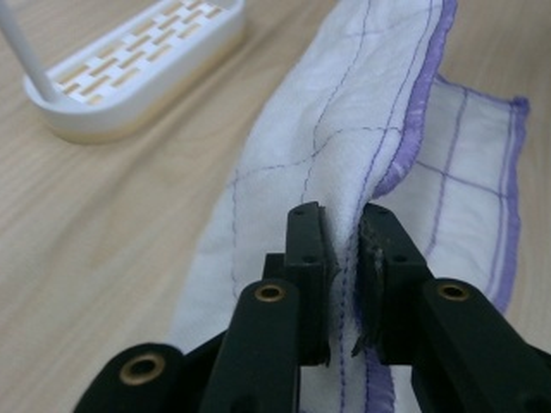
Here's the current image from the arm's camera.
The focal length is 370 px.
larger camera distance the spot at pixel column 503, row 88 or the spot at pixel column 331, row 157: the spot at pixel column 503, row 88
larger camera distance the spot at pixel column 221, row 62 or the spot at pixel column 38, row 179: the spot at pixel column 221, row 62
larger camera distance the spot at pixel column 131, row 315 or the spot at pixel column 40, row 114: the spot at pixel column 40, row 114
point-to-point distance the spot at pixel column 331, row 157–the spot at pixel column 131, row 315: 0.115 meters
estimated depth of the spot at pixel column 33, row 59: 0.191 meters
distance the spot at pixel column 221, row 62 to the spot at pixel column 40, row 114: 0.119 meters
